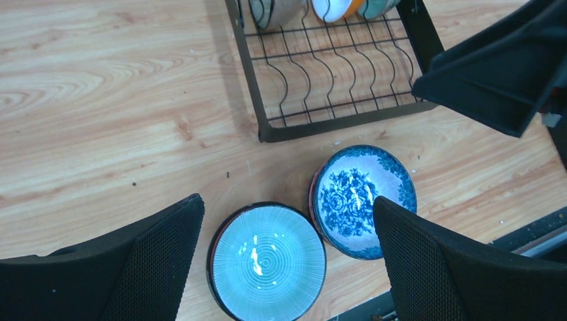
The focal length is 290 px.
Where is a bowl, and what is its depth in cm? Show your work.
Pixel: (266, 257)
Opposite edges: (206, 261), (325, 261)
Apparent span = 325 − 206 = 119 px
Physical span ≈ 11.7 cm
Distance = focal length × physical span / apparent span = 290 × 11.7 / 119 = 28.5 cm
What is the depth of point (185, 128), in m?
0.375
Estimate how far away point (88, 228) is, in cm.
32.3
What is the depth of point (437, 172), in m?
0.441
